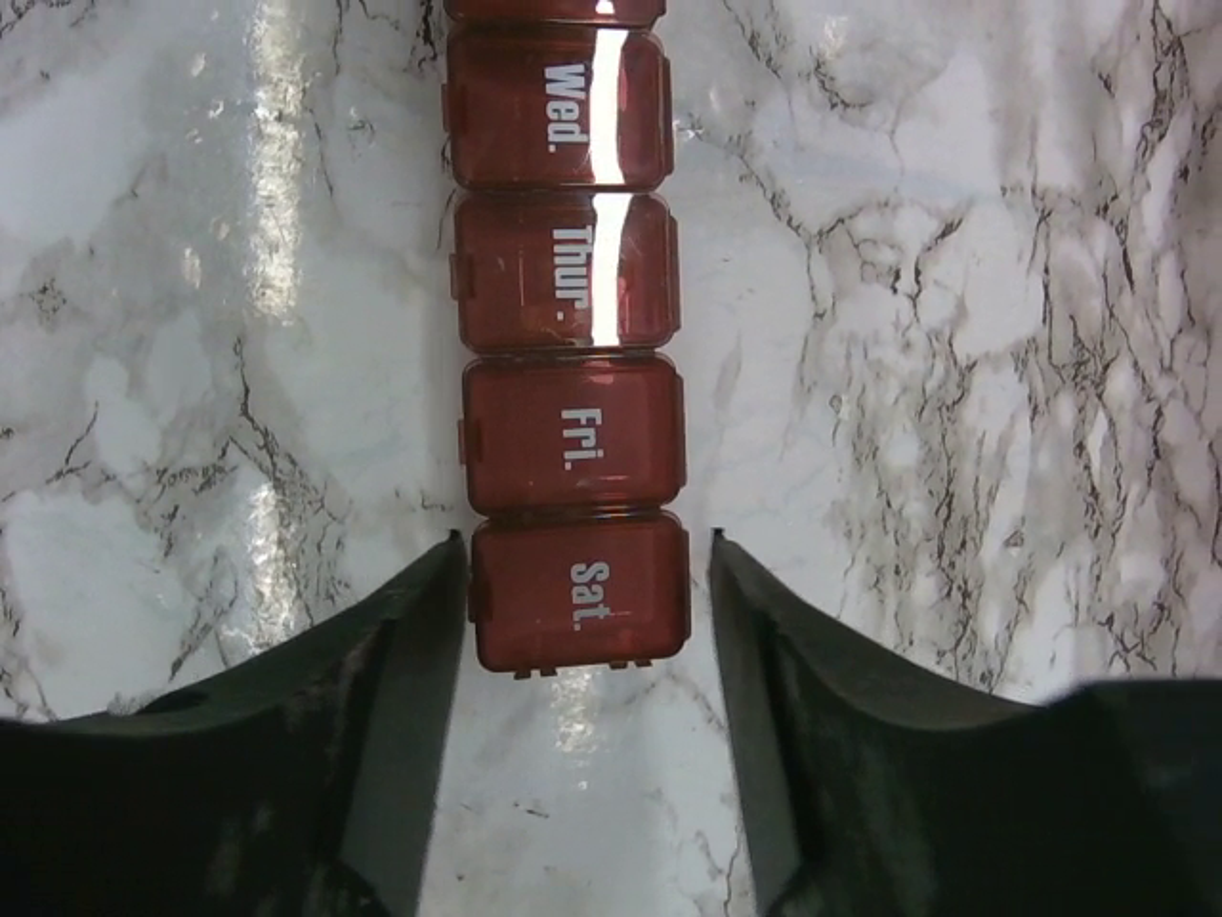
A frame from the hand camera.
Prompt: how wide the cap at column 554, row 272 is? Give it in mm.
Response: 27 mm

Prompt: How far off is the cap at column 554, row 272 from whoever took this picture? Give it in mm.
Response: 134 mm

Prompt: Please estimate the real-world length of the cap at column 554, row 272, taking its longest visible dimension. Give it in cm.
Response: 4.1 cm

